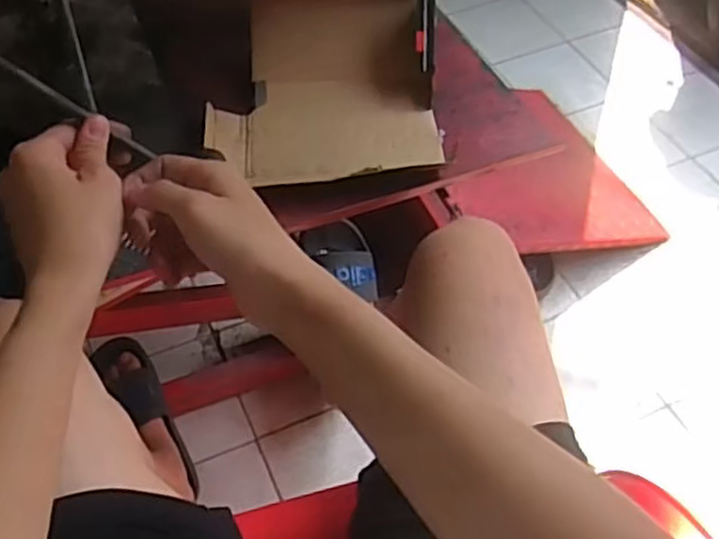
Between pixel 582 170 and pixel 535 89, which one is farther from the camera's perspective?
pixel 535 89

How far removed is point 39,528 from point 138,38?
694 mm

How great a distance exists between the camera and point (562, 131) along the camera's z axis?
4.832 ft

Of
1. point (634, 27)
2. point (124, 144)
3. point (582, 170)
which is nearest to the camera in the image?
point (124, 144)

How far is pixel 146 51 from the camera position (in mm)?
863

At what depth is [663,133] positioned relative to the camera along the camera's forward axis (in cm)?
146.8

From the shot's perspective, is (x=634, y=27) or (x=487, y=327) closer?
(x=487, y=327)

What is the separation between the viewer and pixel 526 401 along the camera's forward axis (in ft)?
1.930

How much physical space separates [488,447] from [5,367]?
0.792 feet

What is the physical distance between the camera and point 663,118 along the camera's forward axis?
1483 millimetres

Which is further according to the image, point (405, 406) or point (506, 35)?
point (506, 35)

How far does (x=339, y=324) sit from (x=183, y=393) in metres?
0.729

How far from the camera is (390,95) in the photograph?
856 mm

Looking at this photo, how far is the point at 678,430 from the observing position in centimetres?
117.4

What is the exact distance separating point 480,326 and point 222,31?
0.486 meters

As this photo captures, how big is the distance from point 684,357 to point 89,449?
0.951 meters

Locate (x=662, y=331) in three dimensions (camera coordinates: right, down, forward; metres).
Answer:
(0.468, 0.094, 1.238)

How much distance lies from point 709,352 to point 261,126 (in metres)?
0.799

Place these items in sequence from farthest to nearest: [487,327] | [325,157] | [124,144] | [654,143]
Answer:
1. [654,143]
2. [325,157]
3. [487,327]
4. [124,144]

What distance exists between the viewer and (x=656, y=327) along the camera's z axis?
1.241 m

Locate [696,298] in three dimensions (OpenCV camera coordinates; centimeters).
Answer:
(53.5, 4.3, 127.1)

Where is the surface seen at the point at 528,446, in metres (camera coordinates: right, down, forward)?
(0.081, 0.086, 0.382)

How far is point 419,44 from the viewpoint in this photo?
82.8cm
